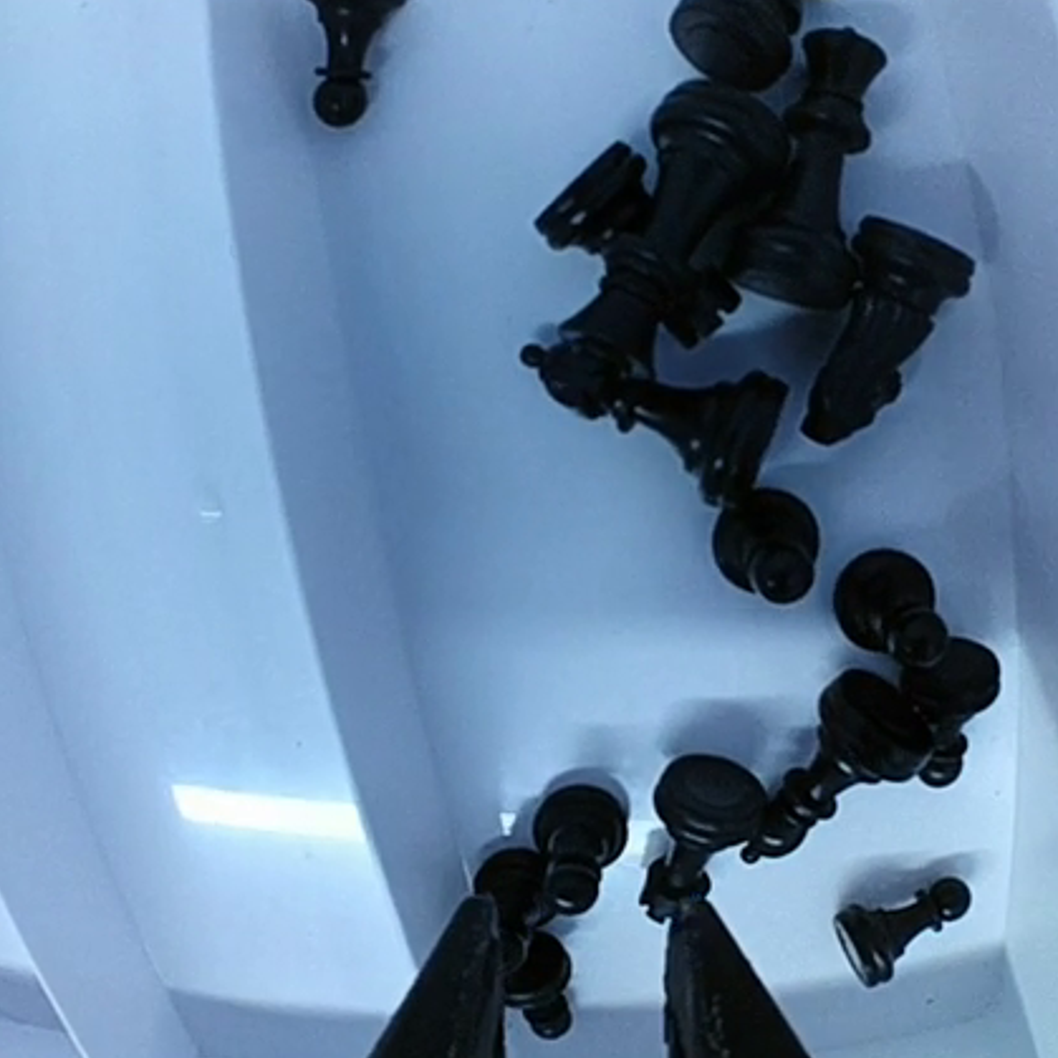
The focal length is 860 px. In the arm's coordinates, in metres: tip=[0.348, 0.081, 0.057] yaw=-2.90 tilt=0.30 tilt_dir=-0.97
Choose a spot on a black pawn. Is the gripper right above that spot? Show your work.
Black pawn: at (874, 935)
Spot straight below the gripper: (611, 784)
Error right in the picture ~ 0.046 m
Error up in the picture ~ -0.028 m
Picture right, in the arm's axes = (cos(yaw), sin(yaw)) = (cos(-2.90), sin(-2.90)) = (-0.971, -0.239)
Picture up, in the arm's axes = (-sin(yaw), cos(yaw)) = (0.239, -0.971)
Move = error right * picture right + error up * picture up = 0.046 * (-0.971, -0.239) + (-0.028) * (0.239, -0.971) = (-0.051, 0.016) m
Goal = tip + move = (0.348, 0.081) + (-0.051, 0.016) = (0.297, 0.097) m
Distance to move = sqrt((-0.051)**2 + 0.016**2) = 0.053 m
Lined up (within 0.02 m)? 0.053 >= 0.02, so no
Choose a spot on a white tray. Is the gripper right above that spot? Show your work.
White tray: at (195, 582)
Spot straight below the gripper: (611, 784)
Error right in the picture ~ -0.069 m
Error up in the picture ~ 0.033 m
Picture right, in the arm's axes = (cos(yaw), sin(yaw)) = (cos(-2.90), sin(-2.90)) = (-0.971, -0.239)
Picture up, in the arm's axes = (-sin(yaw), cos(yaw)) = (0.239, -0.971)
Move = error right * picture right + error up * picture up = -0.069 * (-0.971, -0.239) + 0.033 * (0.239, -0.971) = (0.075, -0.016) m
Goal = tip + move = (0.348, 0.081) + (0.075, -0.016) = (0.423, 0.065) m
Distance to move = sqrt(0.075**2 + (-0.016)**2) = 0.077 m
Lined up (within 0.02 m)? 0.077 >= 0.02, so no
